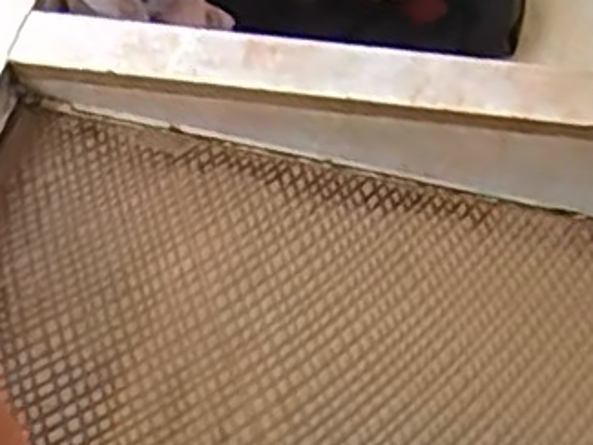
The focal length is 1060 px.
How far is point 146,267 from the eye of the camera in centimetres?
52.3

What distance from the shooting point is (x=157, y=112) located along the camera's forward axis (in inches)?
21.99

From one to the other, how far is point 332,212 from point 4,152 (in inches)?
6.82

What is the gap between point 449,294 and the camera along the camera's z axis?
1.773 ft

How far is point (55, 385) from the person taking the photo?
481 millimetres

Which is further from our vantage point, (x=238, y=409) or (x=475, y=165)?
(x=475, y=165)

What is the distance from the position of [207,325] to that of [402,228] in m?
0.12

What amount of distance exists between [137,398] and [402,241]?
158 millimetres

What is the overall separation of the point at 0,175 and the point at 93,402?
0.435ft

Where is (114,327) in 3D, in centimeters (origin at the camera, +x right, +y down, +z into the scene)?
(-8.5, 4.8, 50.2)

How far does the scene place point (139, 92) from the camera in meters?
0.55

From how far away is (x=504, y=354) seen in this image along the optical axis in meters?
0.53

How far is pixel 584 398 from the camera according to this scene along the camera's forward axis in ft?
1.71

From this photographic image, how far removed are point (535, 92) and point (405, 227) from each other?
3.81 inches

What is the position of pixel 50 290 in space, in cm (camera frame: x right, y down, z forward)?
(-11.6, 3.2, 50.7)

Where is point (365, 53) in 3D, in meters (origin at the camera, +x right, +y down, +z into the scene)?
(0.036, -0.088, 0.547)

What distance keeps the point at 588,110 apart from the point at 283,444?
0.22 metres

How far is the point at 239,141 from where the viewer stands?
0.57m

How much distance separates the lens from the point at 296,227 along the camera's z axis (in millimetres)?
548
